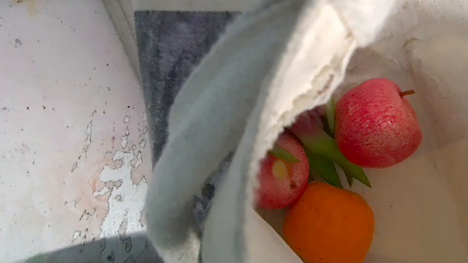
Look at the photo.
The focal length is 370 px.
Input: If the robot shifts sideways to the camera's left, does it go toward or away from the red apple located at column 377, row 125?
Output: away from
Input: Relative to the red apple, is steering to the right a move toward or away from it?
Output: toward
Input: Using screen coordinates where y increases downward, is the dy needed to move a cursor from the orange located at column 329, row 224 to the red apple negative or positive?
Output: negative
